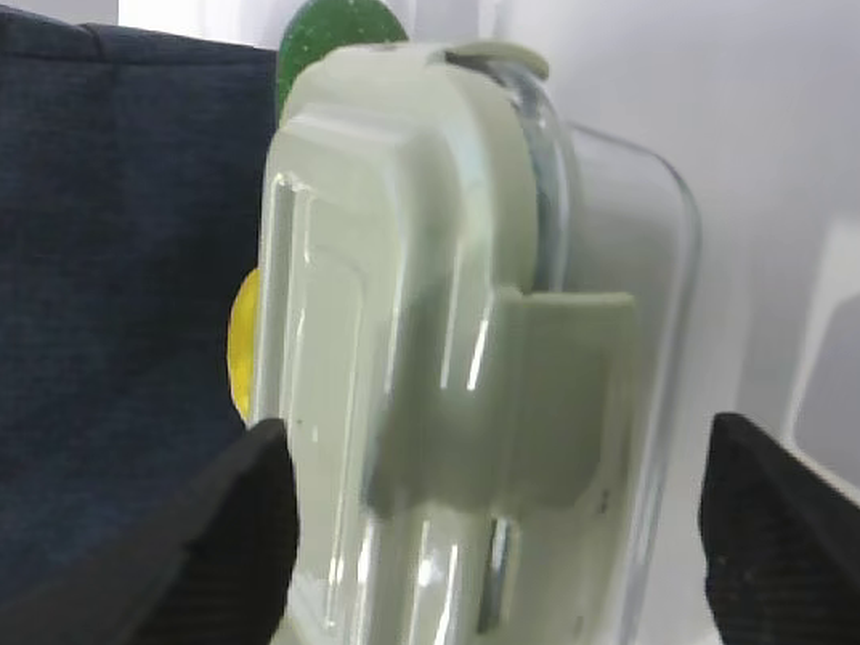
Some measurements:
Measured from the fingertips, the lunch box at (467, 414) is 0.6 inches away.
